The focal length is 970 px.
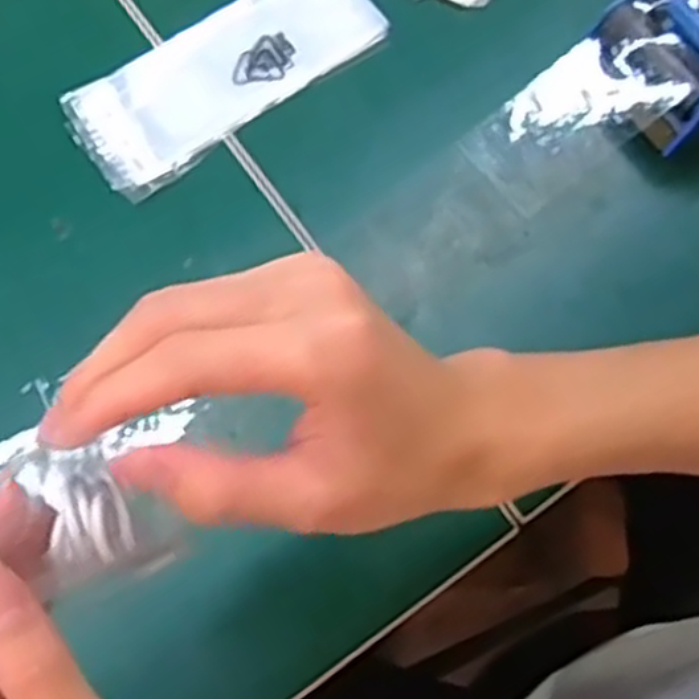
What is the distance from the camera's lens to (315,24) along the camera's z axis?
0.527 meters

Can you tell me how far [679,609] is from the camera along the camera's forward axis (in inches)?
28.35

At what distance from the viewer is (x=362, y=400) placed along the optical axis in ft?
0.905

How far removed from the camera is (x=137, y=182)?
507 millimetres

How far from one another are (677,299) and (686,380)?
0.422 ft

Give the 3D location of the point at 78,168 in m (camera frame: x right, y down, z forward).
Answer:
(-0.143, -0.096, 0.514)

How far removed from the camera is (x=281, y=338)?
26.4cm

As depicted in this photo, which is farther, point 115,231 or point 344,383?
point 115,231

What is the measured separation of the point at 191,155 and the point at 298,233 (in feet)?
0.242

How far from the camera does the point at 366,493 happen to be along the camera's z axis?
11.54 inches

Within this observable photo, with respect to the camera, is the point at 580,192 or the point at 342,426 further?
the point at 580,192

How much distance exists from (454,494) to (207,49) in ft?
1.059

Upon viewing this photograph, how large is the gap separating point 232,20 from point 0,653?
14.91 inches

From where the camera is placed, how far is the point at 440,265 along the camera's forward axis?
1.572 feet

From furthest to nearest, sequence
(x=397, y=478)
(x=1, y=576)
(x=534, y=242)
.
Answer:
(x=534, y=242) > (x=397, y=478) > (x=1, y=576)

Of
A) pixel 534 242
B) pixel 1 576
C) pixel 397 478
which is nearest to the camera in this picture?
pixel 1 576

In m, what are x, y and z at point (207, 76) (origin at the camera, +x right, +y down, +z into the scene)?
(-0.078, -0.150, 0.525)

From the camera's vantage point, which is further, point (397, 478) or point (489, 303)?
point (489, 303)

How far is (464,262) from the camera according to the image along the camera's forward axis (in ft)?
1.574

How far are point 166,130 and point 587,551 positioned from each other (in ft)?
2.241

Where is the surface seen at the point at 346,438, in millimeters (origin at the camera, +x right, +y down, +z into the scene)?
(-1, 26, 283)

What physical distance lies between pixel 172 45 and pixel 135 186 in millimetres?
88

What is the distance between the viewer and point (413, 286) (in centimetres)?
47.8
